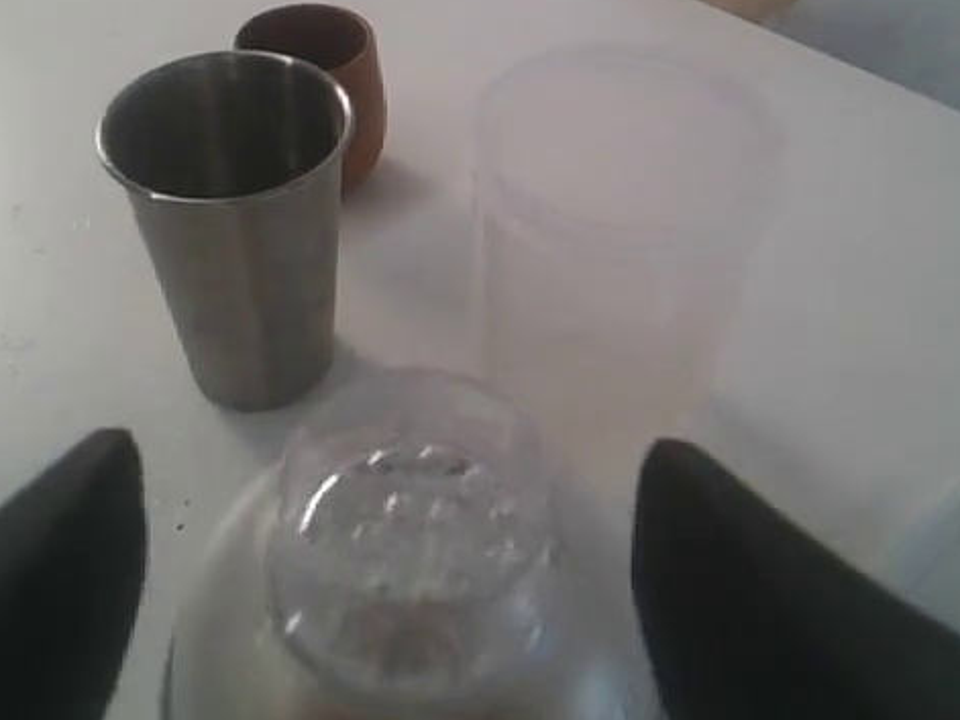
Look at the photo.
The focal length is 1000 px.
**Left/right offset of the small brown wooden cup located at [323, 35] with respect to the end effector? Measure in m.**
left: 0.025 meters

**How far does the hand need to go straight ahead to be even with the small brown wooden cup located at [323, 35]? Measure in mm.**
400 millimeters

